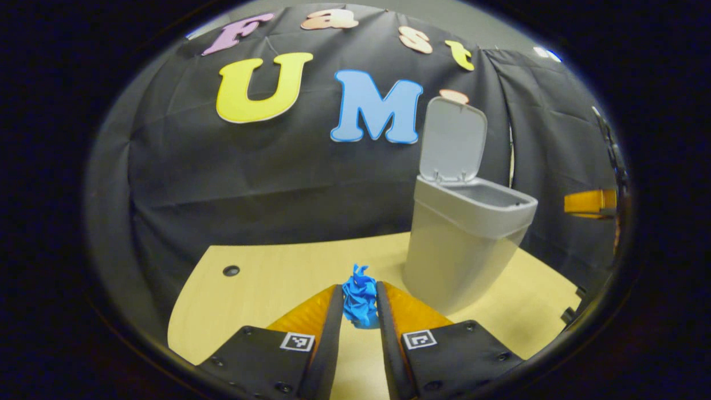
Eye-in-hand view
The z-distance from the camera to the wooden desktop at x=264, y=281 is 394 millimeters.
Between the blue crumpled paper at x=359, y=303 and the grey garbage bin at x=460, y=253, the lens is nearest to the blue crumpled paper.
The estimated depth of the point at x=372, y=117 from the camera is 636 millimeters.
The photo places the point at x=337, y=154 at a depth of 644 millimeters.
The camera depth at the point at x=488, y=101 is 674 millimeters.
